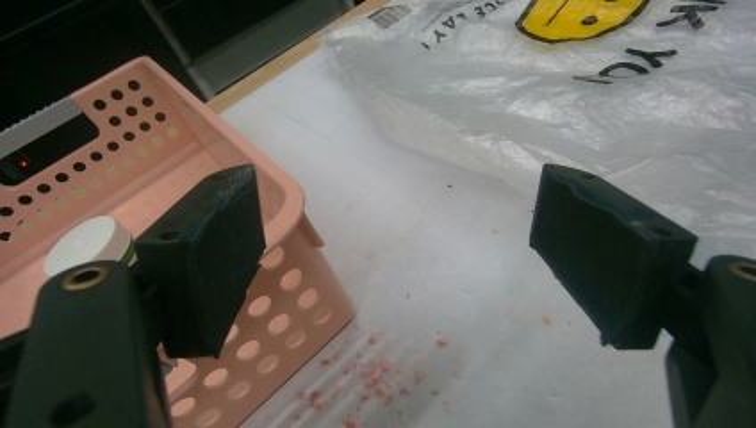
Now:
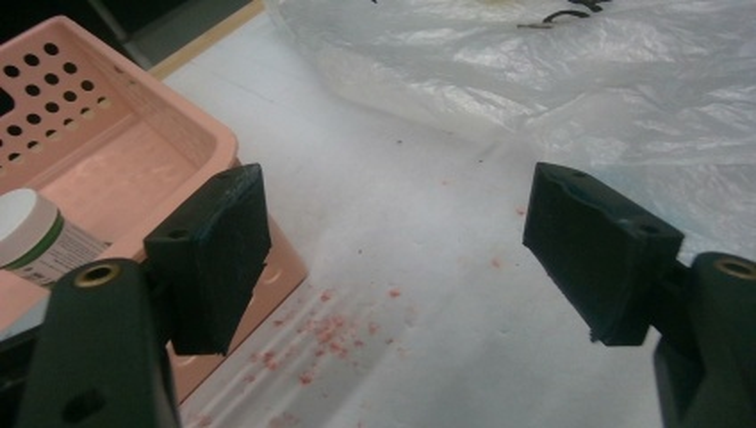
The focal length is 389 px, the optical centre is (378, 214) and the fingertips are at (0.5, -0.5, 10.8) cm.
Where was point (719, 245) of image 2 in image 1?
out of view
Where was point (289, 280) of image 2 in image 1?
[338, 321]
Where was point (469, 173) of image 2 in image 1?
[521, 224]
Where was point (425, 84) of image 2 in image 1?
[481, 138]
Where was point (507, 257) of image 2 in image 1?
[559, 315]
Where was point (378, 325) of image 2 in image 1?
[424, 374]
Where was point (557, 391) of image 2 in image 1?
out of view
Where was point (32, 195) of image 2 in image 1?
[111, 222]
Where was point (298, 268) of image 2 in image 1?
[346, 308]
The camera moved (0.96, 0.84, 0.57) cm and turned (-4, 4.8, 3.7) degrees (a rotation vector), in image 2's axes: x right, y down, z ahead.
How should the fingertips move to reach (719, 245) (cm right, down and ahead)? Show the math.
In image 1: out of view, so can't triangulate
Estimated depth ≈ 14.6 cm
Right of the camera ≈ 13.0 cm
Down from the camera ≈ 1.2 cm
Offset = (right, down, depth) - fingertips = (13.0, 1.2, 14.6) - (0.5, -0.5, 10.8) = (12.5, 1.7, 3.8) cm
Between the fingers? no
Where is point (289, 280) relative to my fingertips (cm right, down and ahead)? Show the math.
In image 1: (338, 321)
Lens distortion: small
With the camera's turn undone = (338, 321) rotated by (4, -4.8, -3.7) degrees = (312, 297)
Disparity in x = 312 - 289 = 23 px
Pixels from centre = 312 - 378 = -66 px
Depth = (focal length × move right - pixels from centre × move ahead) / disparity = (389 × 0.96 - (-66) × 0.57) / 23 = (373.44 - (-37.62)) / 23 = 411.06 / 23 = 17.9 cm
Right of the camera = (x - centre x) × depth / focal length = (289 - 378) × 17.9 / 389 = -4.1 cm
Down from the camera = (y - centre y) × depth / focal length = (280 - 214) × 17.9 / 389 = 3.0 cm
Offset = (right, down, depth) - fingertips = (-4.1, 3.0, 17.9) - (0.5, -0.5, 10.8) = (-4.6, 3.5, 7.1) cm
Between the fingers? no
